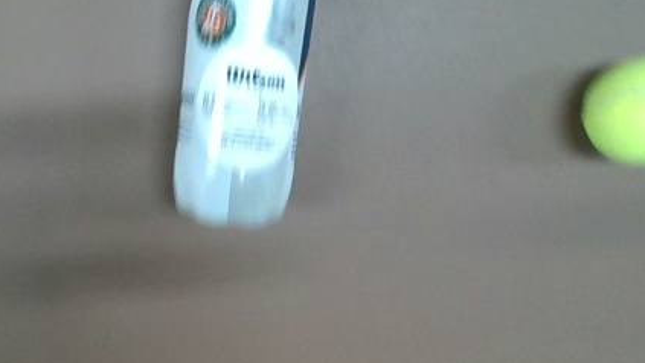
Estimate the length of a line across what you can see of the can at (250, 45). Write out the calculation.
True size ~ 7.0 cm
Edges: (186, 39), (309, 51)
Apparent size = sqrt((309 - 186)**2 + (51 - 39)**2) = 124 px
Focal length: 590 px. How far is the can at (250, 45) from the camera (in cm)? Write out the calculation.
Distance = focal length * true size / apparent size = 590 * 7.0 / 124 = 33.3 cm
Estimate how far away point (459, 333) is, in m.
0.449
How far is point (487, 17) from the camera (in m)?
0.384
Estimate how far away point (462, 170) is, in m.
0.413
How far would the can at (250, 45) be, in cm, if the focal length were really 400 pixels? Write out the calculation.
Distance = focal length * true size / apparent size = 400 * 7.0 / 124 = 22.6 cm
